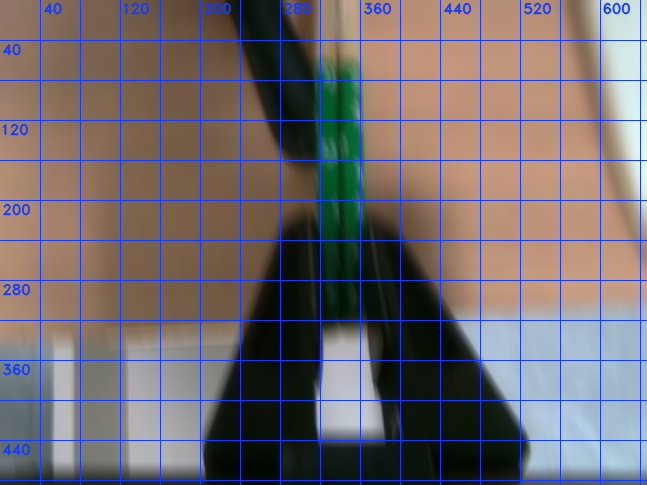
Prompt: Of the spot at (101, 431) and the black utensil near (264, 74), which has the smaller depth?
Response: the black utensil near (264, 74)

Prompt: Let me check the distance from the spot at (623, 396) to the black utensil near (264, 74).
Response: 43.5 inches

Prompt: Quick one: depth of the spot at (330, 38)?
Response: 5.6 inches

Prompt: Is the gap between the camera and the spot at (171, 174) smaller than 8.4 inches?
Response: yep

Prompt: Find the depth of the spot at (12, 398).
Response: 32.0 inches

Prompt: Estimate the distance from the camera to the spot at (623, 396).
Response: 37.5 inches

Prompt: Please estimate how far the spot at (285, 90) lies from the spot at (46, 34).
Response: 3.7 inches

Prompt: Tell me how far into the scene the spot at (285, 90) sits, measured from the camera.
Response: 6.0 inches

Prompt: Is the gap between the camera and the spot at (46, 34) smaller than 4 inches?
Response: nope

